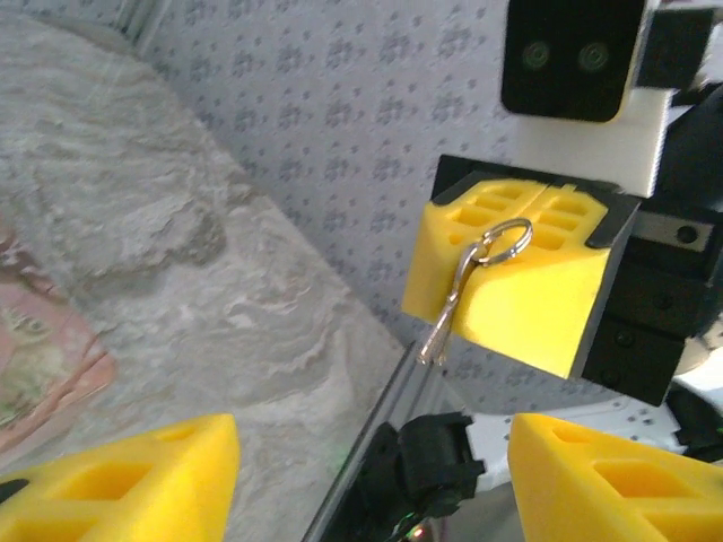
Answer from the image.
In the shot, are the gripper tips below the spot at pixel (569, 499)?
No.
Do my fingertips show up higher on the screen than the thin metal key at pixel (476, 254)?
No.
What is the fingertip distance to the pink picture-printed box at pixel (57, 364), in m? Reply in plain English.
The separation between the fingertips and the pink picture-printed box at pixel (57, 364) measures 0.283 meters.
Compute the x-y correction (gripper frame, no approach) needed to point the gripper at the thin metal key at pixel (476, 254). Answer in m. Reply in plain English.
To center the thin metal key at pixel (476, 254) on the tool axis, the gripper moves 0.023 meters to the right and 0.032 meters up.
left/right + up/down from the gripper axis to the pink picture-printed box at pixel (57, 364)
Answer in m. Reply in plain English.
The in-plane displacement from the gripper axis to the pink picture-printed box at pixel (57, 364) amounts to 0.206 meters to the left and 0.107 meters down.
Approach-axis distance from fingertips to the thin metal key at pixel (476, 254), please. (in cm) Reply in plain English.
Along the tool axis, the thin metal key at pixel (476, 254) sits beyond the tool tip by 2.4 centimeters.
